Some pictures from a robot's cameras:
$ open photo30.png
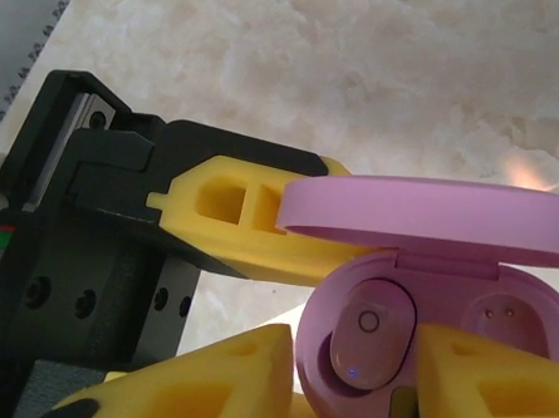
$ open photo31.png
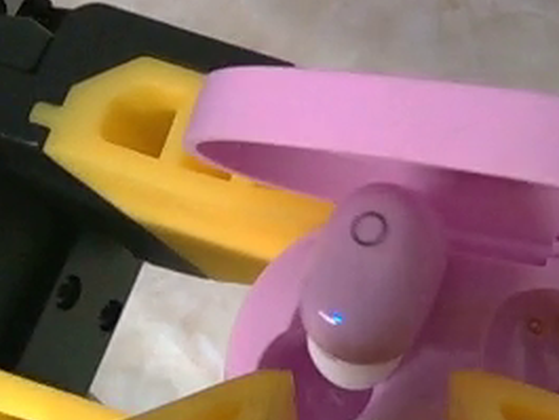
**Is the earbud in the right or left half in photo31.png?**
right

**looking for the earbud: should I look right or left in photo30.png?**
right

